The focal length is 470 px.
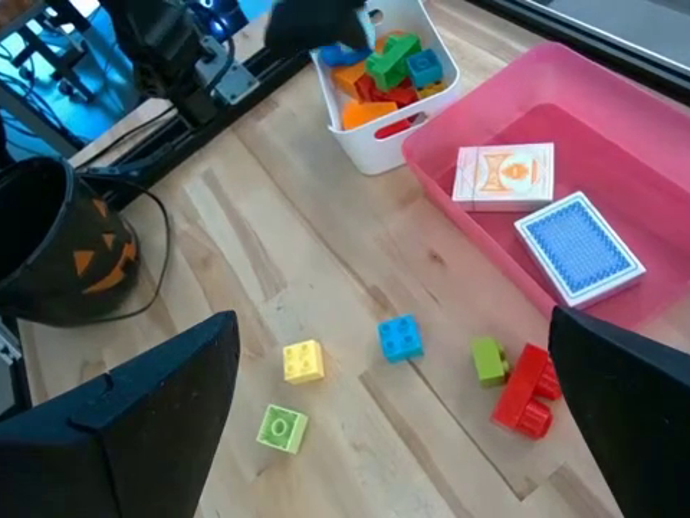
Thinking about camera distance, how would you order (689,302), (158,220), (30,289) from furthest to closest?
(158,220)
(30,289)
(689,302)

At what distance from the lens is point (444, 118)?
0.448 meters

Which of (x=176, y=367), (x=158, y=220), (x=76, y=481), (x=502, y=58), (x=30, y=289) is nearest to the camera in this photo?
(x=76, y=481)

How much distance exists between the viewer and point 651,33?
5.325ft

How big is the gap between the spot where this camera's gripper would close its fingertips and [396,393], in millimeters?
311

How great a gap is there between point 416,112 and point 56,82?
111.76 inches

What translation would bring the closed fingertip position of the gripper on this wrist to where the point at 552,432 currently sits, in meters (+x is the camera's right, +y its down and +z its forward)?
(0.142, 0.113, 0.238)

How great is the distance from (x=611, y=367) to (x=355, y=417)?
0.345 metres

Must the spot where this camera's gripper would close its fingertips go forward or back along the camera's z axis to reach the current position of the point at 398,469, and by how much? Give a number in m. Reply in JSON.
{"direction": "forward", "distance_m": 0.265}

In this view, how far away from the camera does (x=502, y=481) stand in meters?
0.344

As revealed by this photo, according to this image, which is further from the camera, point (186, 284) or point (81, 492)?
point (186, 284)

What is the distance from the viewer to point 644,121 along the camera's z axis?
402 millimetres

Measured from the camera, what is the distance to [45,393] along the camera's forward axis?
542 millimetres

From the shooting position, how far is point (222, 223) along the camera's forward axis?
57.2cm

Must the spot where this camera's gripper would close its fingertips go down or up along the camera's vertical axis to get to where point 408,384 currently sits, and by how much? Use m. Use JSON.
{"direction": "down", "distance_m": 0.090}

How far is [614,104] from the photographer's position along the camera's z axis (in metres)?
0.425

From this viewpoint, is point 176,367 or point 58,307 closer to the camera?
point 176,367

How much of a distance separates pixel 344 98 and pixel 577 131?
0.270 metres

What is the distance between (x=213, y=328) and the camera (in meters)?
0.094

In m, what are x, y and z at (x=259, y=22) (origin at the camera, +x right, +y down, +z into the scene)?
(-0.135, -0.375, 0.743)

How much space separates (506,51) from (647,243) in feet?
0.952

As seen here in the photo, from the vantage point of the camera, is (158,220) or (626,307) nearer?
(626,307)

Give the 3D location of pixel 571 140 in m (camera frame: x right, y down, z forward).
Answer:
(0.227, -0.119, 0.458)

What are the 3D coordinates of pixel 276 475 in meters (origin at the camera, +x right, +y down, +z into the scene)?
(-0.058, 0.186, 0.406)

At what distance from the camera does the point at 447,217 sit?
46.5 cm

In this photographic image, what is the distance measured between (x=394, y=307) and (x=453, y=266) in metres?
0.067

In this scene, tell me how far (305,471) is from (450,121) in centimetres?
34.6
